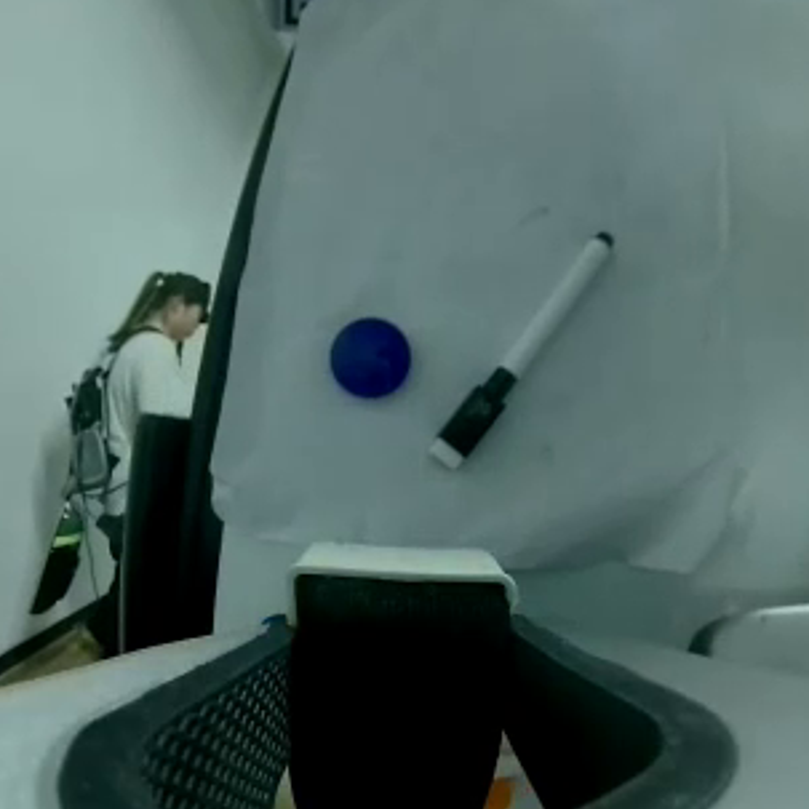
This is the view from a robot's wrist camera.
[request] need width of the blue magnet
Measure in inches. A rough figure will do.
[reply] 1 inch
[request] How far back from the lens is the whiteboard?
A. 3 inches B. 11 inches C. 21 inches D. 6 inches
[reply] D. 6 inches
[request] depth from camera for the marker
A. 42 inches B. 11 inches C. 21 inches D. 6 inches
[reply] D. 6 inches
